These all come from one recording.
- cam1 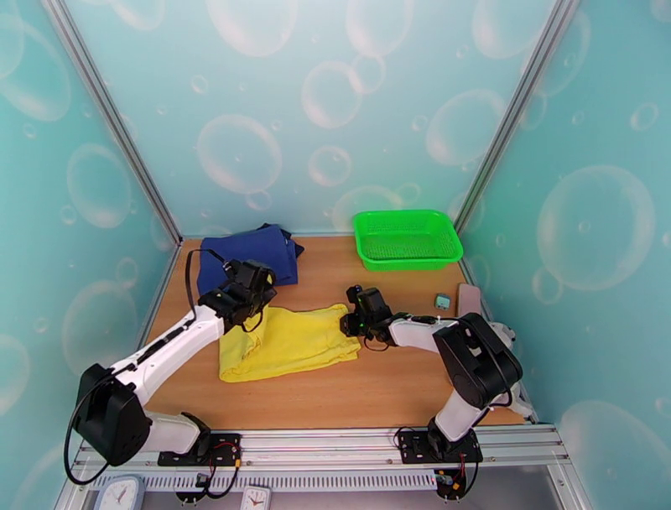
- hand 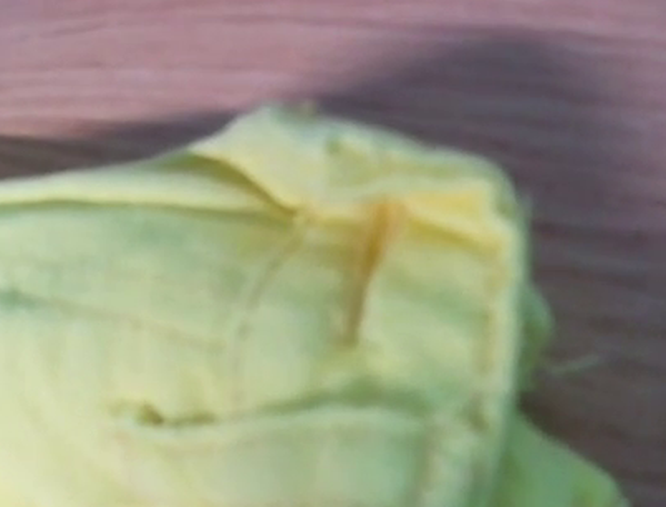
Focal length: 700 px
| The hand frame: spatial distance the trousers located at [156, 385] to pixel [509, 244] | 54 mm |
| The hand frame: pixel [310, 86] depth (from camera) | 116 mm |
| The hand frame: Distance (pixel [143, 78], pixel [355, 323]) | 79 mm |
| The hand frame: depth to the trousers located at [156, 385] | 99 mm |
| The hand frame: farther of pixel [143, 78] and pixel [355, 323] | pixel [143, 78] |
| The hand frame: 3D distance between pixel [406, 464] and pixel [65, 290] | 69 mm |
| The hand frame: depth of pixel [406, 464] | 72 mm |
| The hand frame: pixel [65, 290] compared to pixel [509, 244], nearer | pixel [509, 244] |
